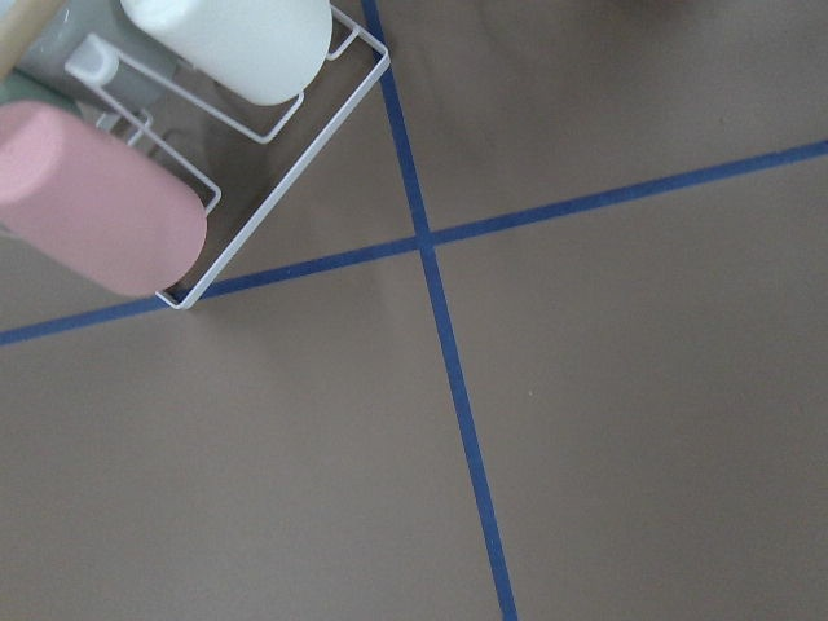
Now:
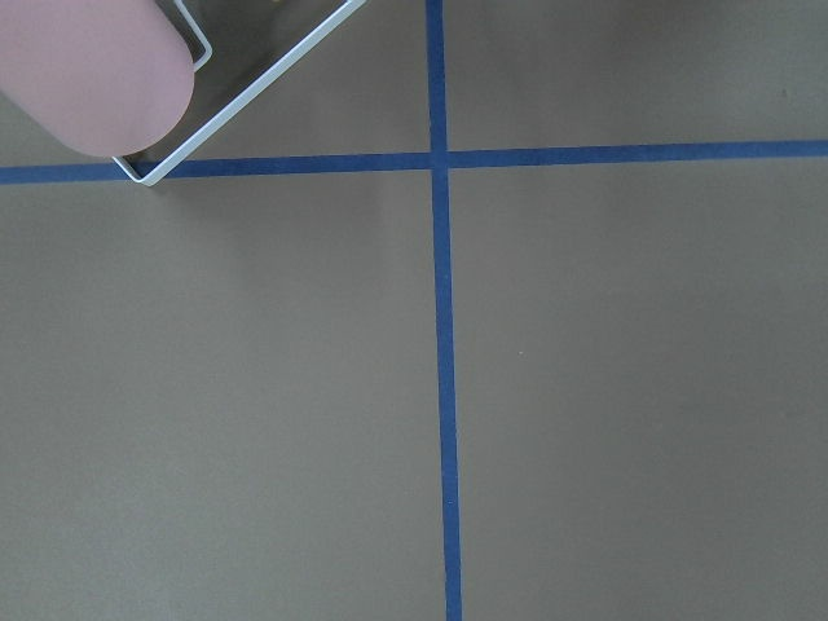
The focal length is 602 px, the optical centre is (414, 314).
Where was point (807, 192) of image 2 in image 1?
[765, 202]
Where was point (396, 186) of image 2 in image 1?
[392, 270]
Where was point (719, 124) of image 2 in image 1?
[667, 160]
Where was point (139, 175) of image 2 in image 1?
[177, 301]
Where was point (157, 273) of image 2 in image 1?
[203, 381]
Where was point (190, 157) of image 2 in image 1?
[217, 278]
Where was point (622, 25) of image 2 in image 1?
[561, 96]
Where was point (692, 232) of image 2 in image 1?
[665, 259]
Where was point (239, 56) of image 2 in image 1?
[245, 189]
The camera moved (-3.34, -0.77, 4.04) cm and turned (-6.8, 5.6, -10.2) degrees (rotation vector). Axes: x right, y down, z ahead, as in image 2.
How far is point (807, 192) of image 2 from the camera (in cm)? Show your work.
In image 1: (765, 202)
Lens distortion: small
With the camera's turn undone = (765, 202) rotated by (6.8, -5.6, 10.2) degrees = (717, 192)
Disparity in x = 717 - 807 = -90 px
Pixels from centre = 717 - 414 = 303 px
Depth = (focal length × move right - pixels from centre × move ahead) / disparity = (602 × (-3.34) - 303 × 4.04) / (-90) = (-2010.68 - 1224.12) / (-90) = -3234.8 / (-90) = 35.9 cm
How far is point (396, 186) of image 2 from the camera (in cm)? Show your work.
In image 1: (392, 270)
Lens distortion: small
With the camera's turn undone = (392, 270) rotated by (6.8, -5.6, 10.2) degrees = (347, 188)
Disparity in x = 347 - 396 = -49 px
Pixels from centre = 347 - 414 = -67 px
Depth = (focal length × move right - pixels from centre × move ahead) / disparity = (602 × (-3.34) - (-67) × 4.04) / (-49) = (-2010.68 - (-270.68)) / (-49) = -1740 / (-49) = 35.5 cm
